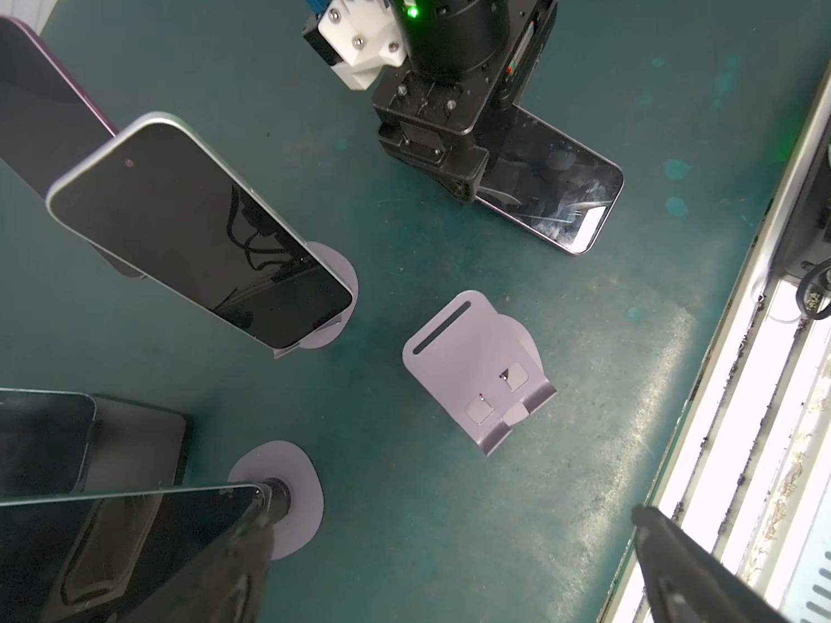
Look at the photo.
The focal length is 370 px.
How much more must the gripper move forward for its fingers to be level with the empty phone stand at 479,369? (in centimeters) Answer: ~11.8 centimeters
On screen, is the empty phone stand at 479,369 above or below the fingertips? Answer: Above
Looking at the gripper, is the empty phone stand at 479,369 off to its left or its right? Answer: Right
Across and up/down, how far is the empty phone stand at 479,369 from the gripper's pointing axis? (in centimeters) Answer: 1.8 centimeters to the right / 3.2 centimeters down
